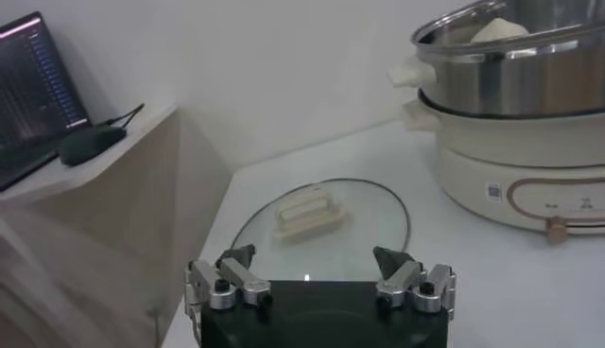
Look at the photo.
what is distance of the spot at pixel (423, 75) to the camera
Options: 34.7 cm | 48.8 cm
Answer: 34.7 cm
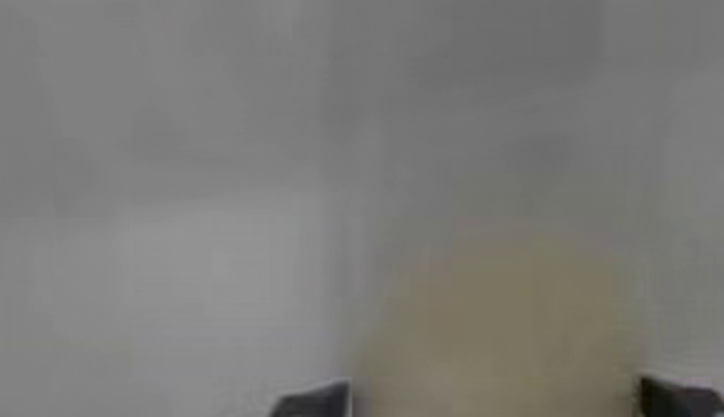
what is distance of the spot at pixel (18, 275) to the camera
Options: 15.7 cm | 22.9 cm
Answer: 22.9 cm
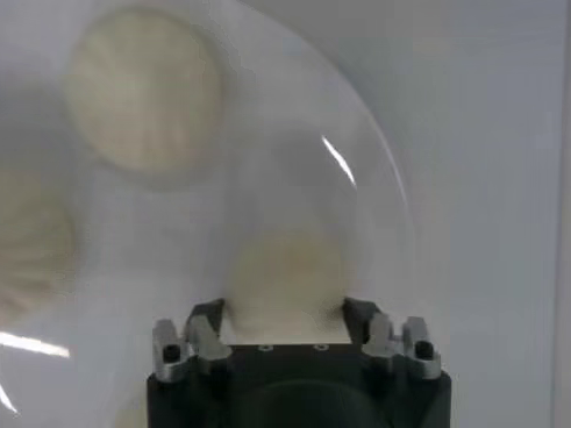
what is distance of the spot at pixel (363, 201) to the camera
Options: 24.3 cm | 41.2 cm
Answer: 24.3 cm
